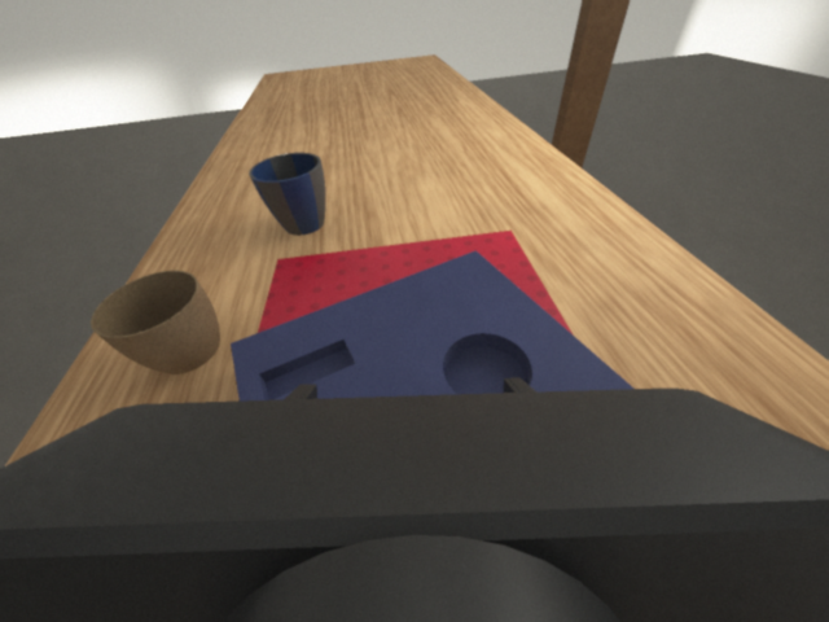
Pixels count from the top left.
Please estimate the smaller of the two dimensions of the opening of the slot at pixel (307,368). roughly 2.4cm
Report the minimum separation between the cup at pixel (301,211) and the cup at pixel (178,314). roughly 12.0cm
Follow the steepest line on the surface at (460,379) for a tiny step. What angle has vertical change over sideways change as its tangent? roughly 0°
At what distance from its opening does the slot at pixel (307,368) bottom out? roughly 1.0cm
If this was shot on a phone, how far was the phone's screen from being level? roughly 45°
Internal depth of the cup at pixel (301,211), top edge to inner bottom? roughly 6.0cm
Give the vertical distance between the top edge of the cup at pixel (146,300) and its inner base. roughly 5.2cm
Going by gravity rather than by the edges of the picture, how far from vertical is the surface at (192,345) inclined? roughly 9°
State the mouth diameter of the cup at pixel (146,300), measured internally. roughly 6.3cm
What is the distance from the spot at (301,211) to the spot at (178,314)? roughly 17.1cm
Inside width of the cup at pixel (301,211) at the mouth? roughly 6.7cm
